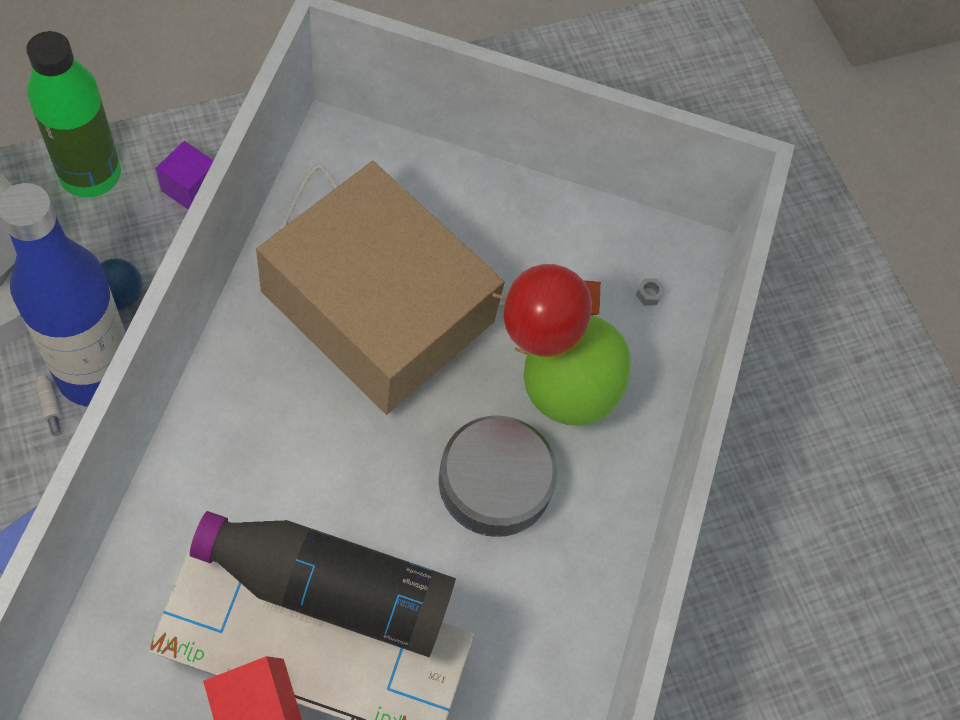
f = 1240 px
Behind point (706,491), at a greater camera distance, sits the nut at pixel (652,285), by 7.7 inches.
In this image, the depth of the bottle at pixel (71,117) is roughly 36.1 inches.
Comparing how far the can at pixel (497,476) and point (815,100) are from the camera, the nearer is the can at pixel (497,476).
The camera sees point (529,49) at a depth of 44.0 inches.
